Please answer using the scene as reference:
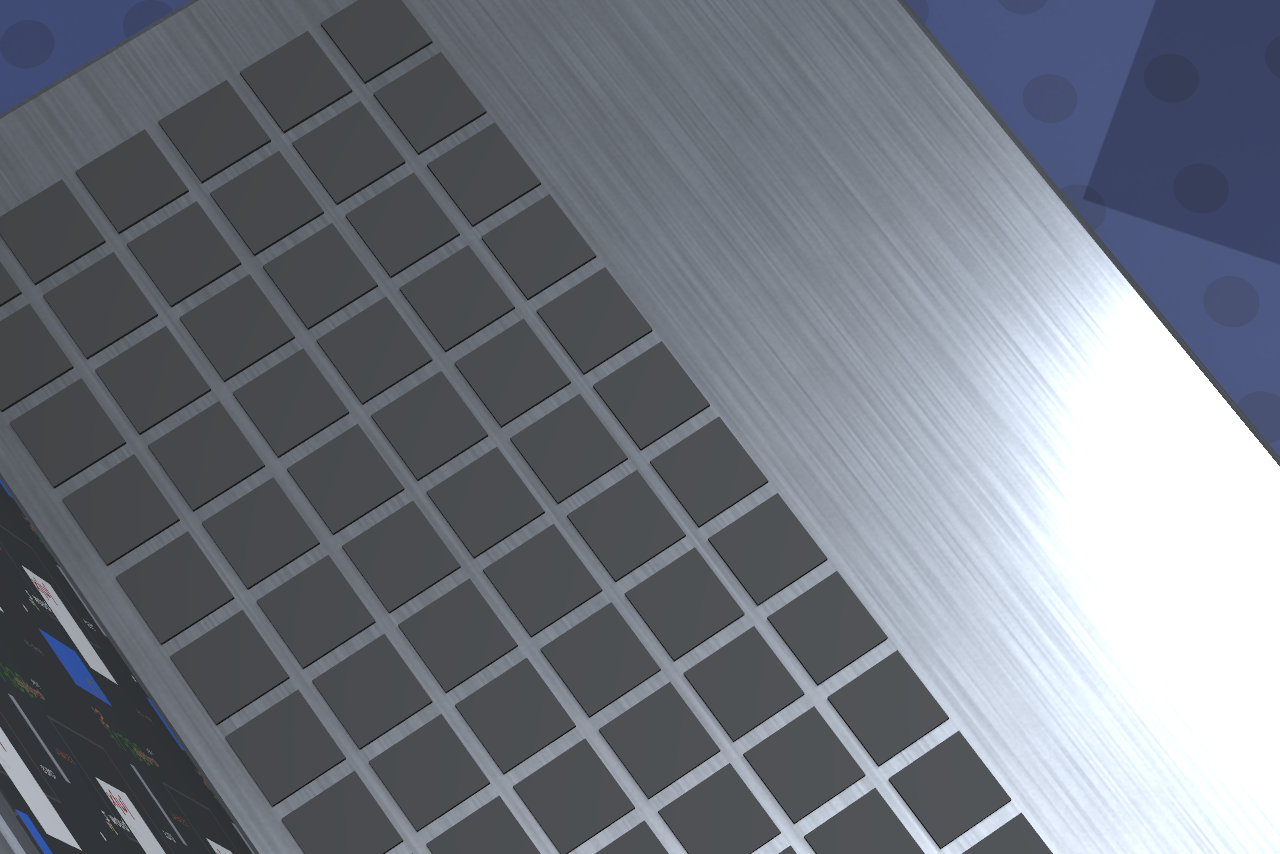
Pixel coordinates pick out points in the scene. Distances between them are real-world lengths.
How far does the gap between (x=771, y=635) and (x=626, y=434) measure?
0.159ft

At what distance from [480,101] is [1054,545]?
143 millimetres

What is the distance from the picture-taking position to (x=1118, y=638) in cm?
70.1

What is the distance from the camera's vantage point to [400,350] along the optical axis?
0.722m

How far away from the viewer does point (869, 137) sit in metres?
0.740

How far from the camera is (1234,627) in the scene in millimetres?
701

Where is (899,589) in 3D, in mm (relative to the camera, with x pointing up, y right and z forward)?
(-30, 48, 704)

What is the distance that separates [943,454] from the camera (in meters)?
0.715

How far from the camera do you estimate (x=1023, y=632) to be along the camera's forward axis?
2.300 feet

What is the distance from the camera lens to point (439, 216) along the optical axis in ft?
2.404

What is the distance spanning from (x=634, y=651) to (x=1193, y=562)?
106mm

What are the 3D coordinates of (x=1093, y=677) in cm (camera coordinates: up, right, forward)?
(-4.6, 8.4, 69.8)

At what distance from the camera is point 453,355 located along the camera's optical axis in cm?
72.3

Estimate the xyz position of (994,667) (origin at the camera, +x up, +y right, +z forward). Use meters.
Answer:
(-0.044, 0.065, 0.699)

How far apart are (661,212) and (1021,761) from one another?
129mm

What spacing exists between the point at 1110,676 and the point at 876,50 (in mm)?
136

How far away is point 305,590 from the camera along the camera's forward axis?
27.70 inches

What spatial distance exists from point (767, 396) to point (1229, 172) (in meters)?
0.107
